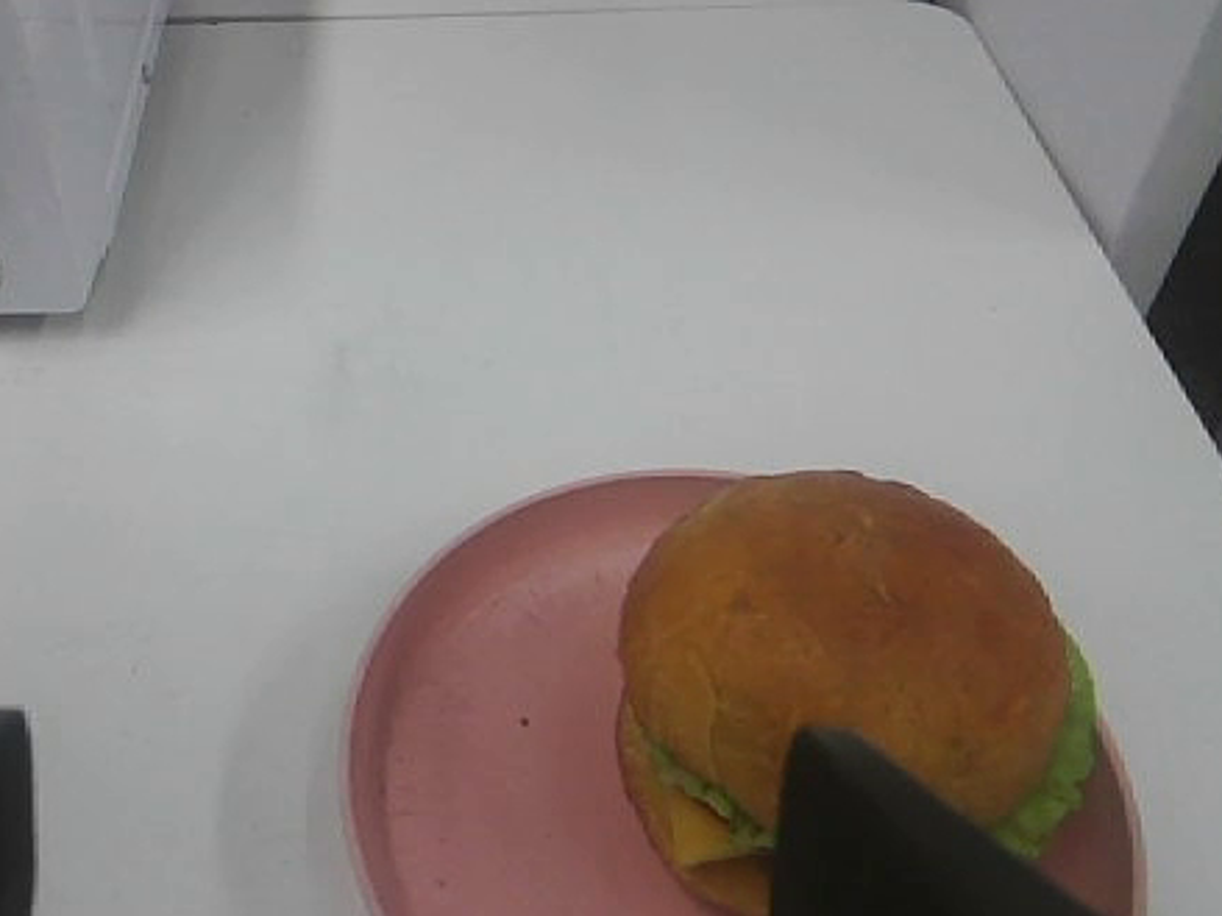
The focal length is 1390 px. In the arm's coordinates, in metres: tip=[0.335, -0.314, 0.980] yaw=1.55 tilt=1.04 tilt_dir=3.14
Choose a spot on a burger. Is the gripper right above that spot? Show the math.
Burger: pixel (842, 655)
Where the gripper would land: below the image
Error right in the image: about 0.079 m
Error up in the image: about 0.082 m
Image right, in the arm's axes = (cos(yaw), sin(yaw)) = (cos(1.55), sin(1.55)) = (0.021, 1.000)
Image up, in the arm's axes = (-sin(yaw), cos(yaw)) = (-1.000, 0.021)
Move = error right * image right + error up * image up = 0.079 * (0.021, 1.000) + 0.082 * (-1.000, 0.021) = (-0.080, 0.081) m
Goal = tip + move = (0.335, -0.314) + (-0.080, 0.081) = (0.255, -0.233) m
Length of the move = sqrt((-0.080)^2 + 0.081^2) = 0.114 m
Lined up (within 0.02 m)? 0.114 >= 0.02, so no
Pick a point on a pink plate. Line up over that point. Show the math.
Pink plate: pixel (474, 786)
Where the gripper would land: below the image
Error right in the image: about 0.016 m
Error up in the image: about 0.116 m
Image right, in the arm's axes = (cos(yaw), sin(yaw)) = (cos(1.55), sin(1.55)) = (0.021, 1.000)
Image up, in the arm's axes = (-sin(yaw), cos(yaw)) = (-1.000, 0.021)
Move = error right * image right + error up * image up = 0.016 * (0.021, 1.000) + 0.116 * (-1.000, 0.021) = (-0.116, 0.018) m
Goal = tip + move = (0.335, -0.314) + (-0.116, 0.018) = (0.219, -0.296) m
Length of the move = sqrt((-0.116)^2 + 0.018^2) = 0.117 m
Already lined up (within 0.02 m)? 0.117 >= 0.02, so no
